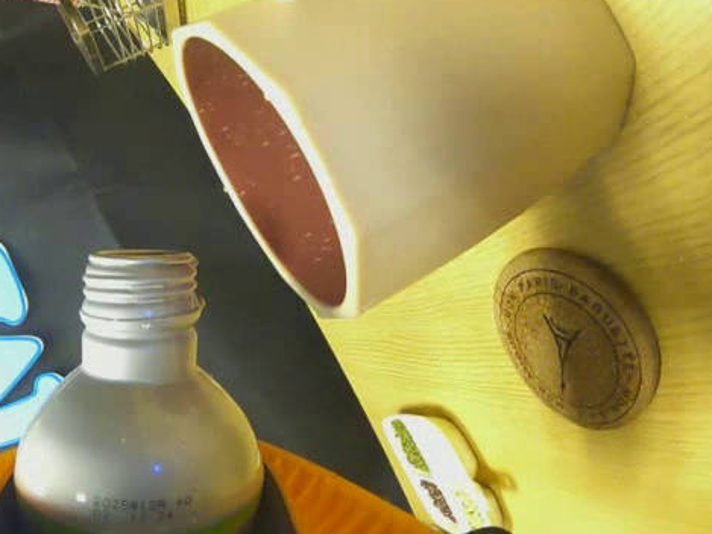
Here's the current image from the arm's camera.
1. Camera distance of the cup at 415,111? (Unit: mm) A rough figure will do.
77 millimetres
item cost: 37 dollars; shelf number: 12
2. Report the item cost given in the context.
37 dollars
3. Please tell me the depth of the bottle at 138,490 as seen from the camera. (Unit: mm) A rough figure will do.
86 millimetres
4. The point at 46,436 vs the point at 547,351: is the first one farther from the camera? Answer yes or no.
No
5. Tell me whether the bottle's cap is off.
Yes, the bottle's cap is off.
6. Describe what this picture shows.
An open pale bottle stands near a cream-colored cup lying on its side on a light wood-grain surface, with a brown disc, a small white item and a dark area nearby.
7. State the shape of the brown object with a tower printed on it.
It is a round, flat disc.
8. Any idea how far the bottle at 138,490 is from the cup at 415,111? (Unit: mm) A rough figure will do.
97 millimetres
